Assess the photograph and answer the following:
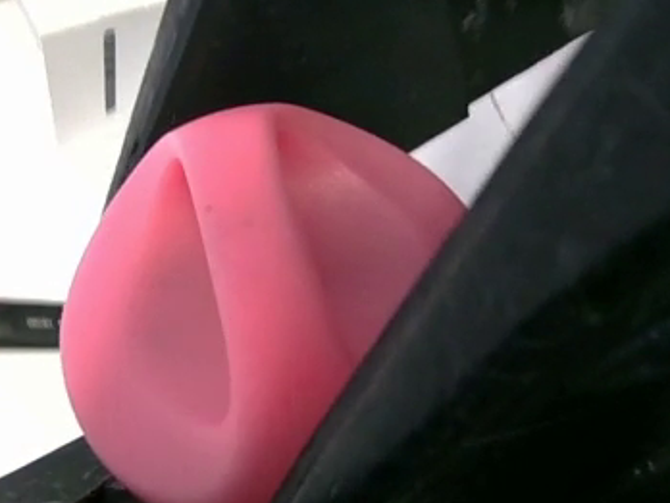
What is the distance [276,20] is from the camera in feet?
0.27

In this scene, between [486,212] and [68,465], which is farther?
[68,465]

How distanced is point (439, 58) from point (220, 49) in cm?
2.8

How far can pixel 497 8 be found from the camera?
0.09 meters

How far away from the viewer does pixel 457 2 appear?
0.09 m

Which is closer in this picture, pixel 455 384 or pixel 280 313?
pixel 455 384

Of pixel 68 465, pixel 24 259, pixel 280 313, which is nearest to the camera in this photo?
pixel 280 313

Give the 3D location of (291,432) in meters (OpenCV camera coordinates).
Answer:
(-0.004, 0.017, 0.070)

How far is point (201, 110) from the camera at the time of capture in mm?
89

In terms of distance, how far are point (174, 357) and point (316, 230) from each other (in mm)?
19

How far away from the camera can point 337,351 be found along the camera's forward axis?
0.232 ft

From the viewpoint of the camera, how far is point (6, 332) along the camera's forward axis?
0.41 metres

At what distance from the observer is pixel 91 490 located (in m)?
0.08

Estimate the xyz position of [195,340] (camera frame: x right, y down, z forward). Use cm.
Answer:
(-1.4, 0.9, 7.5)

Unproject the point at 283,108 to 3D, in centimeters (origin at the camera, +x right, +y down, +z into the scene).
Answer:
(-0.5, -1.5, 8.1)

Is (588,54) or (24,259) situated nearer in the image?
(588,54)

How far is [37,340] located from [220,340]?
368 mm

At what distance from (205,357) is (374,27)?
0.04m

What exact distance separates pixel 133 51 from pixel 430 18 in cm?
33.3

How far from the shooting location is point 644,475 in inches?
2.07

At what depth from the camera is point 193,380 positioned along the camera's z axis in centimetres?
7.4

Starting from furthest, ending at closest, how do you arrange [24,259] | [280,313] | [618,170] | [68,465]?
[24,259], [68,465], [280,313], [618,170]
